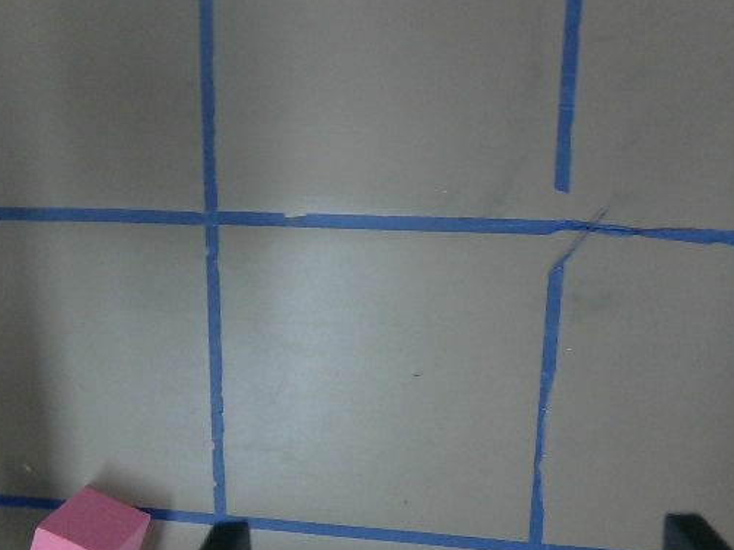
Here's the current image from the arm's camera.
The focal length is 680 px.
**Is the camera more than 20 centimetres away from the spot at pixel <693, 40>? Return a boolean.**
true

**At what distance from the camera does the spot at pixel <488, 253> appear? Answer in a sentence.**
The scene depth at the spot at pixel <488, 253> is 45.7 centimetres.

**What distance separates the spot at pixel <207, 132> from the camera? Answer in a sentence.**
The estimated depth of the spot at pixel <207, 132> from the camera is 47.9 centimetres.

**From this vantage point, how far off is the spot at pixel <423, 260>? Answer in a sentence.**
The z-distance from the camera to the spot at pixel <423, 260> is 46.6 centimetres.

